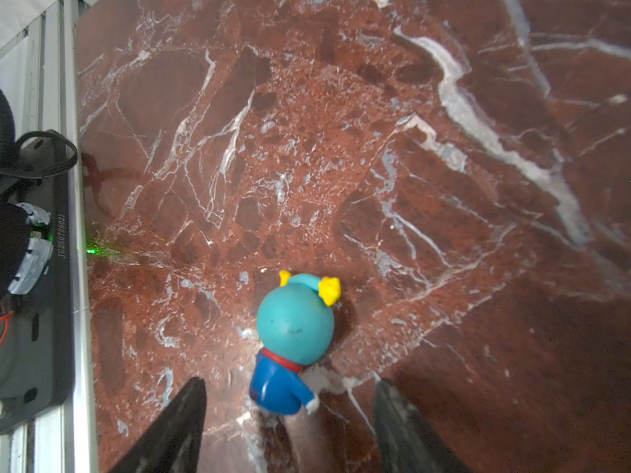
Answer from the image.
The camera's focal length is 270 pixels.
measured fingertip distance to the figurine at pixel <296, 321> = 2 cm.
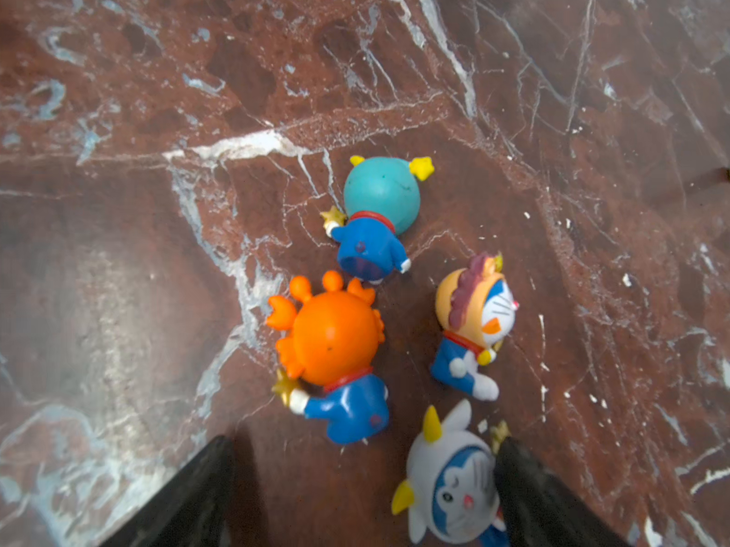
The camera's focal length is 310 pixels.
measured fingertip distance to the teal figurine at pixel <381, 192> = 8 cm.
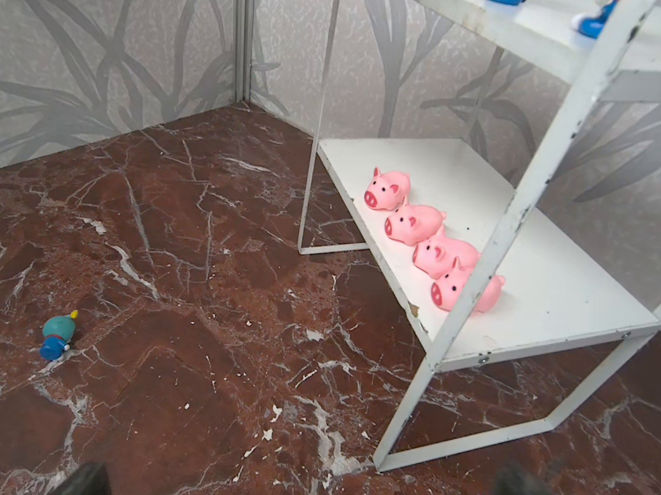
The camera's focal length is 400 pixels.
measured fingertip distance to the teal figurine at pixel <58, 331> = 39 cm.
